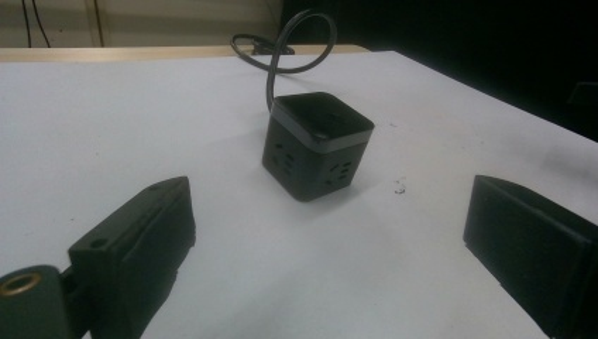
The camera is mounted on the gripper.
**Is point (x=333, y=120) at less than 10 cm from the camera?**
No.

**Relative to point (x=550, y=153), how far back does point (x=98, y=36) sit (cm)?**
82.2 cm.

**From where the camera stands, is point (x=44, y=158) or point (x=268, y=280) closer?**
Point (x=268, y=280) sits closer.

